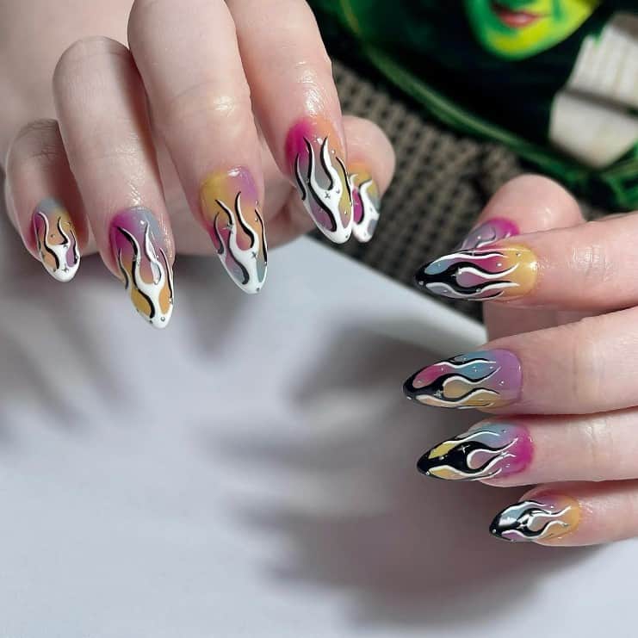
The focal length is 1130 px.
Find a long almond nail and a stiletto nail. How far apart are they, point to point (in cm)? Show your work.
Long almond nail: at (236, 226), depth ≈ 17.5 cm
Stiletto nail: at (321, 176), depth ≈ 17.7 cm
Offset across the image ≈ 1.6 cm
Depth offset = 17.7 − 17.5 = 0.2 cm
Total distance = √(offset across the image² + depth offset²) = √(1.6² + 0.2²) = 1.6 cm
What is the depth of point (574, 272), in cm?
18.7
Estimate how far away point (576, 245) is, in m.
0.188
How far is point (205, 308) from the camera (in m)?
0.226
